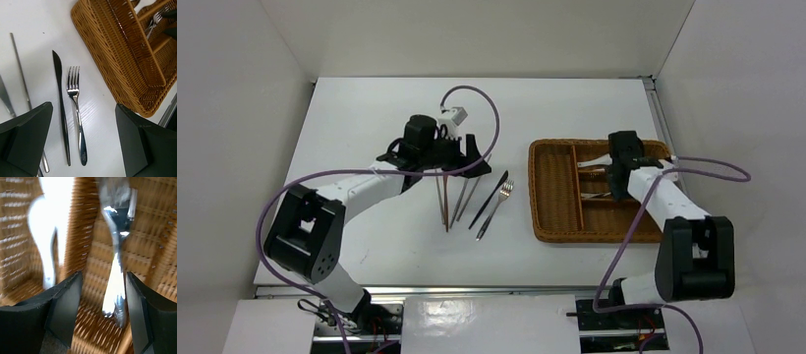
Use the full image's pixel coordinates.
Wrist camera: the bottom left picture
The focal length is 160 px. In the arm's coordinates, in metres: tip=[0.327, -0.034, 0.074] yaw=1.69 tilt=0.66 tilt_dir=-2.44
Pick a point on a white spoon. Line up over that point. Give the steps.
White spoon: at (49, 219)
Where the gripper would land: (120, 259)
Error right in the picture ≈ -0.085 m
Error up in the picture ≈ 0.044 m
Picture right, in the arm's axes = (cos(yaw), sin(yaw)) = (cos(1.69), sin(1.69)) = (-0.119, 0.993)
Picture up, in the arm's axes = (-sin(yaw), cos(yaw)) = (-0.993, -0.119)
Move = error right × picture right + error up × picture up = -0.085 × (-0.119, 0.993) + 0.044 × (-0.993, -0.119) = (-0.034, -0.090) m
Target = tip + move = (0.327, -0.034) + (-0.034, -0.090) = (0.293, -0.124) m
Distance to move = √((-0.034)² + (-0.090)²) = 0.096 m
Lined up before moving (within 0.02 m)? 0.096 ≥ 0.02, so no
